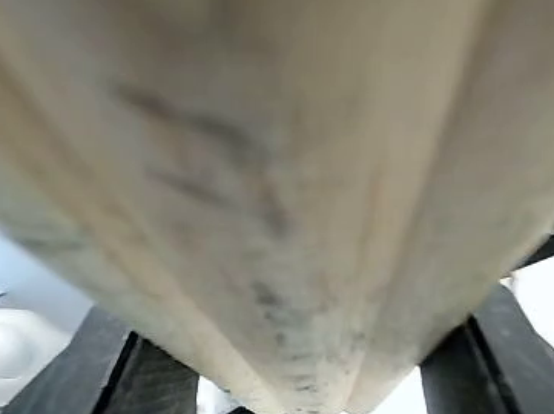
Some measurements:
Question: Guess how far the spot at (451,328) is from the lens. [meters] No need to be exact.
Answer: Around 0.07 meters

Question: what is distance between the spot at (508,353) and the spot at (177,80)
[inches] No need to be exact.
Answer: Around 2 inches

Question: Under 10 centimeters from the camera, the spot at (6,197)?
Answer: Yep

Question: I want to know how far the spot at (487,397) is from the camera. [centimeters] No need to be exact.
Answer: Around 6 centimeters

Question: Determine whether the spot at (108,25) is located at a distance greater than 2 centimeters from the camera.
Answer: Yep

